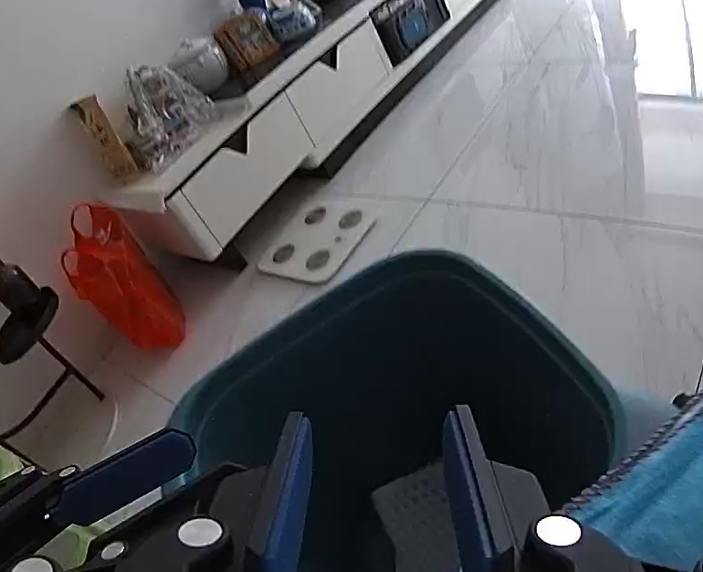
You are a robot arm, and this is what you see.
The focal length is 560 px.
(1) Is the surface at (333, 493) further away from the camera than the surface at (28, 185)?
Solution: no
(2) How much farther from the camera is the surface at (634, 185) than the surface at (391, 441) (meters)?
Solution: I'd say 0.84 meters.
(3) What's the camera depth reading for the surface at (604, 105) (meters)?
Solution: Roughly 1.47 meters.
